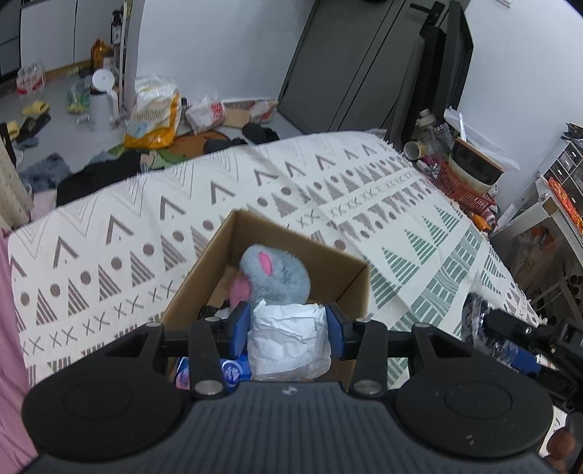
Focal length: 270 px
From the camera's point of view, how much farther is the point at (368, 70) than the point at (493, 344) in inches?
36.9
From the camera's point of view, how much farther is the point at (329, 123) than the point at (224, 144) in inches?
9.3
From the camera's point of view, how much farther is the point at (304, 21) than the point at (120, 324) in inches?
35.9
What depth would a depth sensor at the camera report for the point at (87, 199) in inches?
12.3
